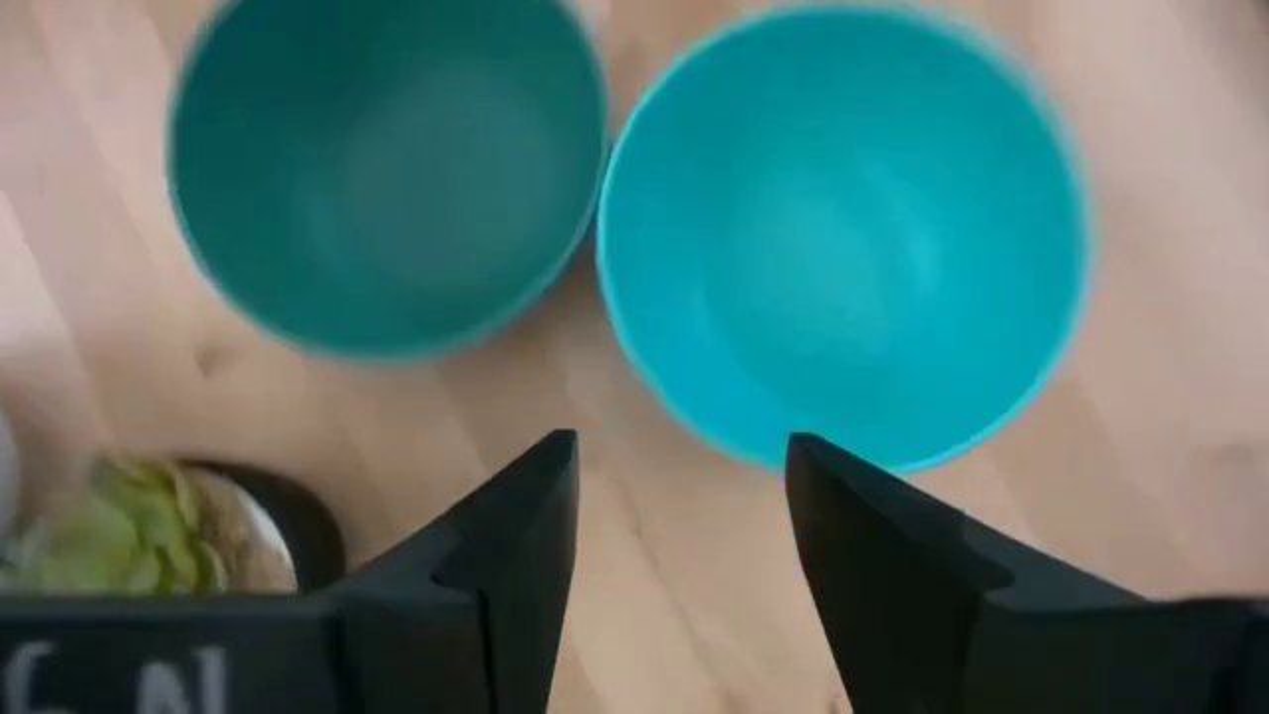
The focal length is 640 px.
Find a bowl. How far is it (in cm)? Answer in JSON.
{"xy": [843, 209], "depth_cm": 27.7}
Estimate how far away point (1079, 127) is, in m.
0.29
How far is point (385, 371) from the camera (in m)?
0.30
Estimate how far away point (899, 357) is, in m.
0.26
